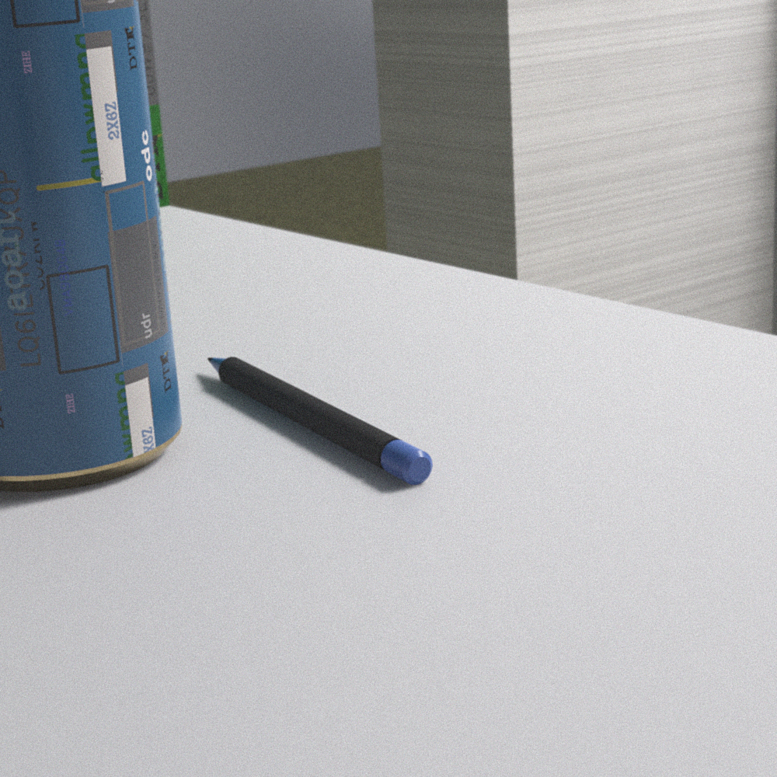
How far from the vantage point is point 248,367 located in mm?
365

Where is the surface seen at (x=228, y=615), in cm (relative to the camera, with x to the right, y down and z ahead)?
(-2.6, 3.8, 25.0)

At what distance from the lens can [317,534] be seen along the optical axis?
281 millimetres

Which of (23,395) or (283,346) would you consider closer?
(23,395)

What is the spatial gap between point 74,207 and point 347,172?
4.89 metres

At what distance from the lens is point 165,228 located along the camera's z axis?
581mm

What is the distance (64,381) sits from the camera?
0.30 meters

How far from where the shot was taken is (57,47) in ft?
0.94

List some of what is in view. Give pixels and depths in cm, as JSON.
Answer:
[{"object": "pen", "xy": [326, 420], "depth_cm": 32.7}]

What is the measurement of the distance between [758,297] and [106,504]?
1161mm

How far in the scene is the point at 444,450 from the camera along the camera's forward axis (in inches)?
12.65

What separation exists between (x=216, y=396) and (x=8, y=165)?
96mm

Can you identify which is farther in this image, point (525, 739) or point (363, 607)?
point (363, 607)

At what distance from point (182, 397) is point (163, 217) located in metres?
0.25

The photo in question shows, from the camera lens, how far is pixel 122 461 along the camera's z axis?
312 mm

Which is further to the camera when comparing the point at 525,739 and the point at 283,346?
the point at 283,346

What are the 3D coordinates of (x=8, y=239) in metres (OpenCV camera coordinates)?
(-0.073, -0.029, 0.292)

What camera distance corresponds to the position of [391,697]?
0.22 m
